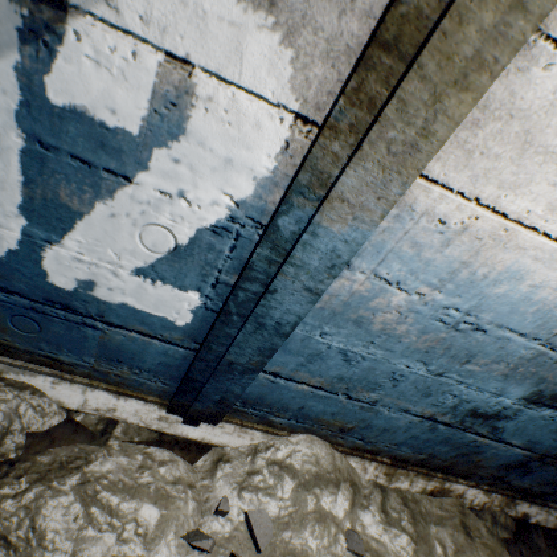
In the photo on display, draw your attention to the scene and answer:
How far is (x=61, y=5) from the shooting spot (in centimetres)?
87

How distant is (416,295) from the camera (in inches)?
54.5

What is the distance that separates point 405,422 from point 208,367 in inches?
38.8

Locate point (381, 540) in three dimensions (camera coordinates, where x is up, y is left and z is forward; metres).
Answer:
(-1.28, -0.50, 1.97)

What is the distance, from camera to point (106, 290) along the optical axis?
1.42 m

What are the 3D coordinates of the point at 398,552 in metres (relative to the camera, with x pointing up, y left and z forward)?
(-1.34, -0.58, 1.96)

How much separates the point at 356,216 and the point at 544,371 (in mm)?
1078

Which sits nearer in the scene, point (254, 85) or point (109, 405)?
point (254, 85)

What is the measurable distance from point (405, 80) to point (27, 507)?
180cm

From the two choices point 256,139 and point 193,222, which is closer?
point 256,139

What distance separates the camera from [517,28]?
0.85 m

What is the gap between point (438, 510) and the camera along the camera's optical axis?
232 cm

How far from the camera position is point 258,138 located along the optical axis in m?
1.05

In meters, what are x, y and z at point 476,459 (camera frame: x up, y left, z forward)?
(-0.97, -1.04, 2.20)

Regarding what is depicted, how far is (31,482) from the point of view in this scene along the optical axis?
155cm

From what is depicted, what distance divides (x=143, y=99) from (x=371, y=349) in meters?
1.11

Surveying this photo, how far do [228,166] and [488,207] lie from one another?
0.68 meters

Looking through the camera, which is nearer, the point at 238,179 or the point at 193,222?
the point at 238,179

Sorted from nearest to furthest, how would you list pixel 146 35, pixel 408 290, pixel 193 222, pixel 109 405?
pixel 146 35
pixel 193 222
pixel 408 290
pixel 109 405

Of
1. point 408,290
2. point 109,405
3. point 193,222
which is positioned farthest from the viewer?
point 109,405

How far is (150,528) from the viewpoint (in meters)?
1.60

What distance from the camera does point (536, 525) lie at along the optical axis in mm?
2611

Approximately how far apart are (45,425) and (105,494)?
436 millimetres
